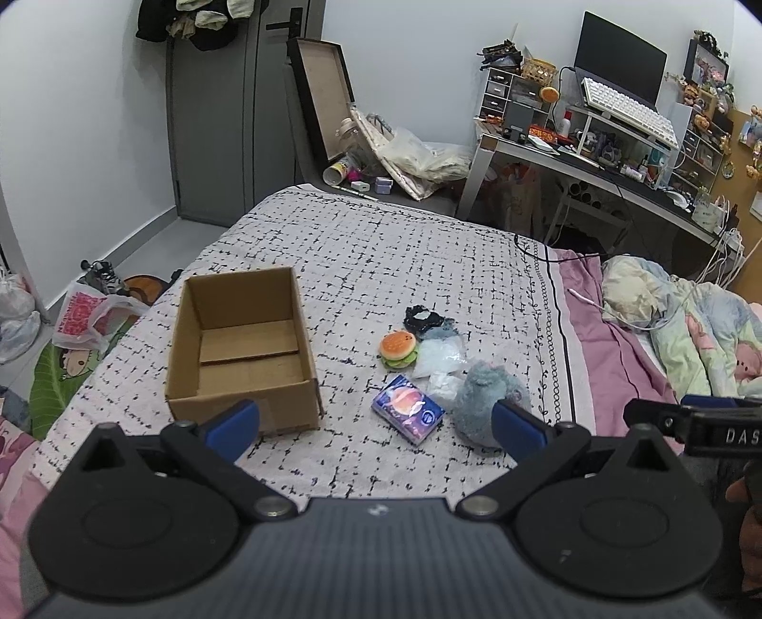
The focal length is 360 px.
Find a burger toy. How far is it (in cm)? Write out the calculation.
Location: (398, 349)
Edge pixels: (381, 355), (417, 343)
Apparent span = √((417 − 381)² + (355 − 343)²) = 38 px
Actual span ≈ 5.0 cm
Distance = focal length × actual span / apparent span = 360 × 5.0 / 38 = 47.4 cm
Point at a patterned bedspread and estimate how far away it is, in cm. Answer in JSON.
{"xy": [363, 261], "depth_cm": 66.7}
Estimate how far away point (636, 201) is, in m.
0.72
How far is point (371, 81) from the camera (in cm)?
109.4
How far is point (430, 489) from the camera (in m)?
0.35
